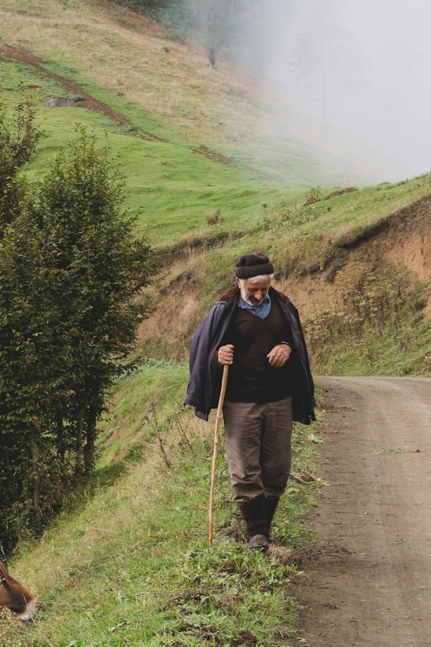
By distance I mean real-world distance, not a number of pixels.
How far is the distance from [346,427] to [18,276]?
7.48 m

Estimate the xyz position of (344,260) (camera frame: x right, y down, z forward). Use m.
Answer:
(5.26, -2.58, 39.21)

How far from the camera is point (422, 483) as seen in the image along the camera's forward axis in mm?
11932

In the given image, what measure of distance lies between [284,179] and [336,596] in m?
64.8

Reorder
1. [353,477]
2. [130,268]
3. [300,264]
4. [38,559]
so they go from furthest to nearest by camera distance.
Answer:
[300,264] → [130,268] → [38,559] → [353,477]

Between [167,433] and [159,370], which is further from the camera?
[159,370]

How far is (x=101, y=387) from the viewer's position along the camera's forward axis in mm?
22884

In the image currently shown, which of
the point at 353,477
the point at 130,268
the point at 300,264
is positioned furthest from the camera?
the point at 300,264

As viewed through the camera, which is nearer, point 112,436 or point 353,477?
point 353,477

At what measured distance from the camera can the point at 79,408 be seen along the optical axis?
2234 cm

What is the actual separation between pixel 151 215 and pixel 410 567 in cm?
4659

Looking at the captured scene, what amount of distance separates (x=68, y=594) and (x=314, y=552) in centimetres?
305

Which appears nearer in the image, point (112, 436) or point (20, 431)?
point (20, 431)

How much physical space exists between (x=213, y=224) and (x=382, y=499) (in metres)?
39.1

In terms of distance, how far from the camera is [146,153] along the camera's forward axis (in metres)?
68.7

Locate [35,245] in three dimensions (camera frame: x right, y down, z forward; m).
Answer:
(-3.80, -1.65, 19.85)

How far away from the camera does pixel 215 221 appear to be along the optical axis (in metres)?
49.9

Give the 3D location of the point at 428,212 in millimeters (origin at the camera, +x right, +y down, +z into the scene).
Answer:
(8409, -4389, 38148)

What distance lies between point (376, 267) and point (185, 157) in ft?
114

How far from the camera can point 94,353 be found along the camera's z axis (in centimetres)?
2167

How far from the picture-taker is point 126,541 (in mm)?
11463

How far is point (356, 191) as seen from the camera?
159 ft

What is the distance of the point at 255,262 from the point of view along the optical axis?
27.4 ft
